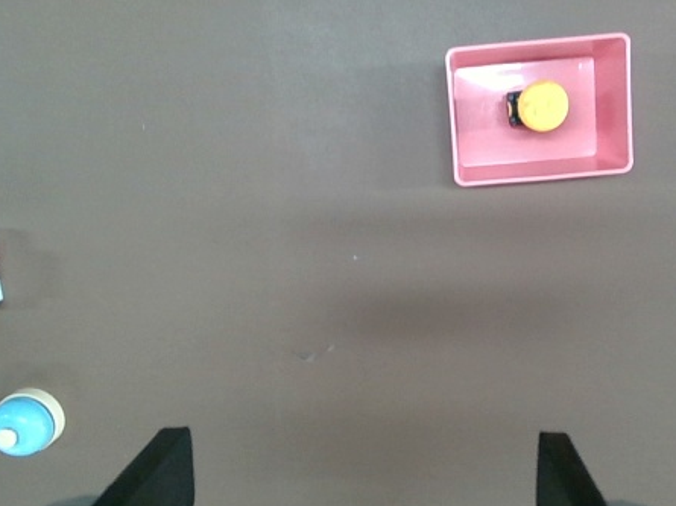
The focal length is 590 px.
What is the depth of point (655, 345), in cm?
57.4
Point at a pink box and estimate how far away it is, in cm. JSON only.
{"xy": [609, 111], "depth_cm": 50.8}
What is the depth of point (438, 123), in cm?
54.0
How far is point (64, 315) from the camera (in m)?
0.578
